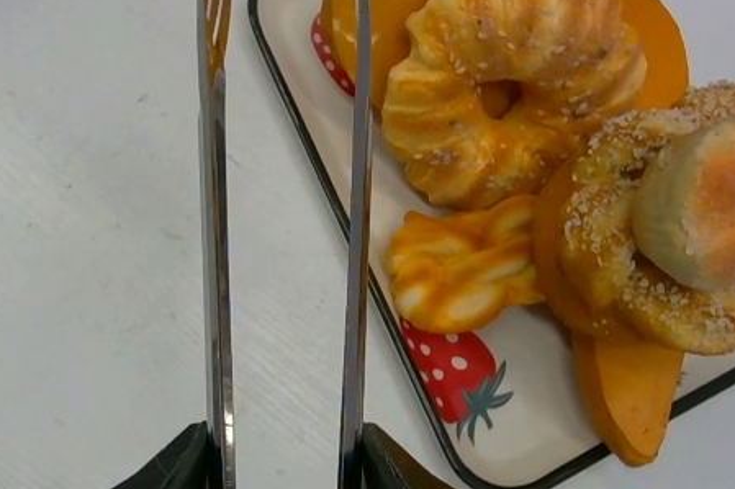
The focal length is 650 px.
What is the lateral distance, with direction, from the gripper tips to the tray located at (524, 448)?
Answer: 140 millimeters to the right, approximately.
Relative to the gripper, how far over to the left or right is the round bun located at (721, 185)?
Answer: Just about 152 millimeters to the right.
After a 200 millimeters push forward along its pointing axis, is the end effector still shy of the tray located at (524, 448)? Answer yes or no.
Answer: no
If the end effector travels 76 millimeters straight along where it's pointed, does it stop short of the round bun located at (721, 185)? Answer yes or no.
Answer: yes
